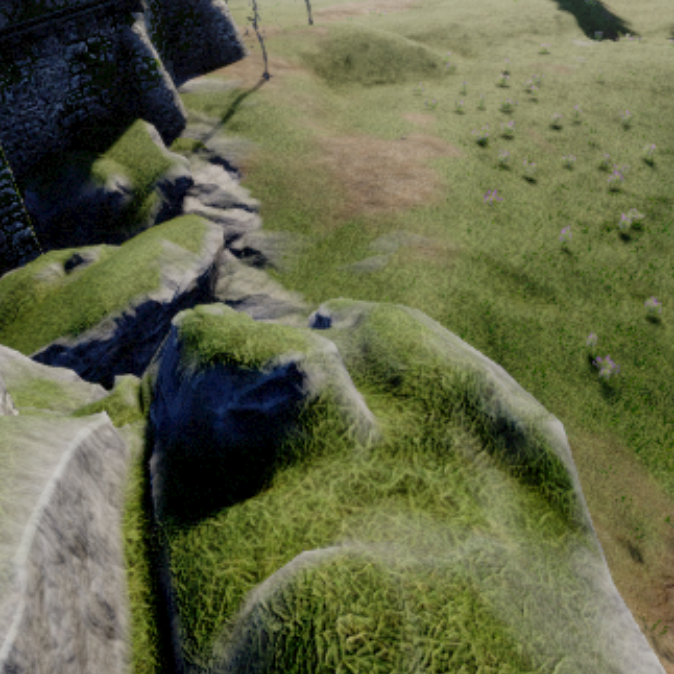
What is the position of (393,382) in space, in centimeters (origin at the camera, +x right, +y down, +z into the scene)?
(44, 33, 571)

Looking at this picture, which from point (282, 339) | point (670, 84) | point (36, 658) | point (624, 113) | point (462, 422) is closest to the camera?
point (36, 658)

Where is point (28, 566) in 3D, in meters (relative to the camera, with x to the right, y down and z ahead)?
(-1.43, 1.03, 3.18)

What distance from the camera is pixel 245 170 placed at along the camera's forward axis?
27.5 meters

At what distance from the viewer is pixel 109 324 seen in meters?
17.7

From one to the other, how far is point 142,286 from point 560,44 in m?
33.5

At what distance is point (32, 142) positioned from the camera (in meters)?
26.2

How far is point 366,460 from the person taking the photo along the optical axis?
4.66m

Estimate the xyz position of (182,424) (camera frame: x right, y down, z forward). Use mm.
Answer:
(-1148, 606, 4985)

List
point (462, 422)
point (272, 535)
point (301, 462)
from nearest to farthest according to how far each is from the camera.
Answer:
point (272, 535), point (301, 462), point (462, 422)

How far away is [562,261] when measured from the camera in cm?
2384

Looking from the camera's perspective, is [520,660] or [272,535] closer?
[520,660]

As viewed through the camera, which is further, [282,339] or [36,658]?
[282,339]

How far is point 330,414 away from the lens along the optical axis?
15.6 ft

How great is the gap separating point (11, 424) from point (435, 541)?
112 inches

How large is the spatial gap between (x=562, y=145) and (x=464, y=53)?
13864 mm

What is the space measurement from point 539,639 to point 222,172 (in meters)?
25.9

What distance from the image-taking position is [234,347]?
4.61 metres

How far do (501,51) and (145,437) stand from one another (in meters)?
40.0

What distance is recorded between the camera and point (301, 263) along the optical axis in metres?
23.2

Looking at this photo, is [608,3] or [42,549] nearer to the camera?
[42,549]

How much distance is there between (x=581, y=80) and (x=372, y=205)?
18852 millimetres

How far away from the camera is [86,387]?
11.6 m
